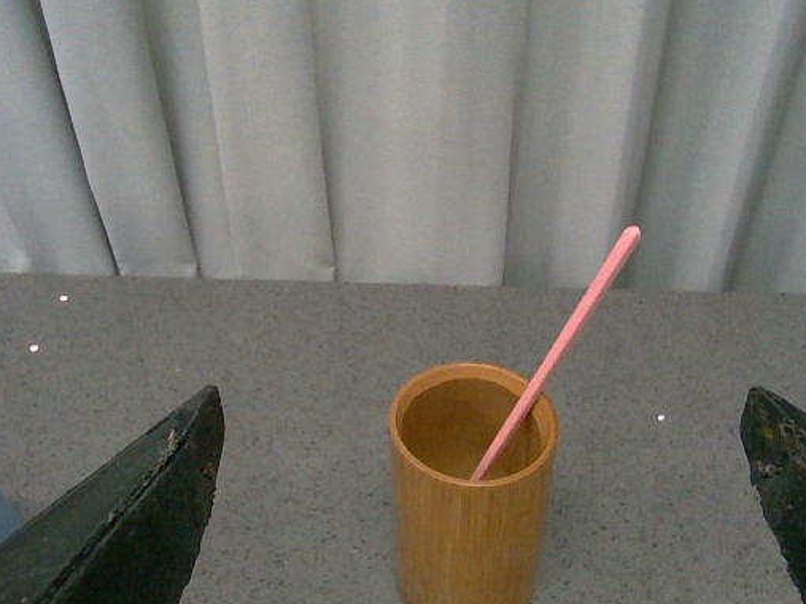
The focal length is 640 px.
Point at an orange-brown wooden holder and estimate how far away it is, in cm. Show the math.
Pixel: (471, 517)
Edges: (395, 498), (546, 498)
Size in pixels = 546 - 395 = 151 px
Actual size ~ 7.2 cm
Distance from the camera = focal length * actual size / size in pixels = 640 * 7.2 / 151 = 30.5 cm
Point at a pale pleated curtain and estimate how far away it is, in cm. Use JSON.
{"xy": [388, 61], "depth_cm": 53.9}
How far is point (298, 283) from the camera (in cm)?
63.5
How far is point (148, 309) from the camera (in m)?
0.60
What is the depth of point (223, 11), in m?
0.49
